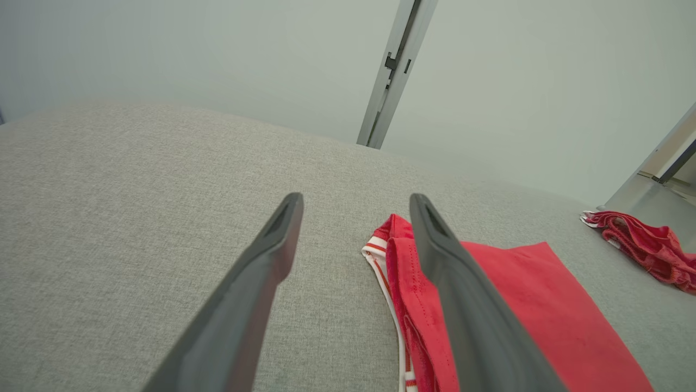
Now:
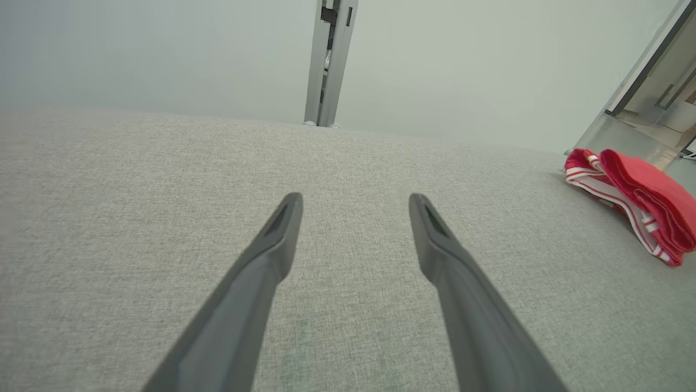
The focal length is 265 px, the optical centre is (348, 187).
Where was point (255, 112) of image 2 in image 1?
[318, 133]
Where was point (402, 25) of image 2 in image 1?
[450, 78]
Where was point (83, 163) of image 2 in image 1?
[227, 147]
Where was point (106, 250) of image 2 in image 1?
[252, 198]
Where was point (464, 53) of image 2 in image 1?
[502, 105]
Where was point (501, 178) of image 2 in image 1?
[519, 208]
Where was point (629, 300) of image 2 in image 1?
[612, 310]
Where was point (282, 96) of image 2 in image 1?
[341, 123]
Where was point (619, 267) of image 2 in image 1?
[609, 288]
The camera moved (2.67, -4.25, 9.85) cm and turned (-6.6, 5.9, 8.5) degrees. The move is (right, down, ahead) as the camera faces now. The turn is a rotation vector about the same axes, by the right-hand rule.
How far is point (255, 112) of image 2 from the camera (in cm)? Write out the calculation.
Same point in image 1: (318, 133)
Lens distortion: small
With the camera's turn undone = (318, 133) rotated by (6.6, -5.9, -8.5) degrees = (278, 106)
Disparity in x = 278 - 255 = 23 px
Pixels from centre = 278 - 348 = -70 px
Depth = (focal length * move right - pixels from centre * move ahead) / disparity = (265 * 2.67 - (-70) * 9.85) / 23 = (707.55 - (-689.5)) / 23 = 1397.05 / 23 = 60.7 cm
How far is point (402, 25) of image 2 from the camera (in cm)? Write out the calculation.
Same point in image 1: (450, 78)
Lens distortion: small
With the camera's turn undone = (450, 78) rotated by (6.6, -5.9, -8.5) degrees = (405, 32)
Disparity in y = 32 - 25 = 7 px, too small to triangulate
Estimated depth ~ 58.3 cm
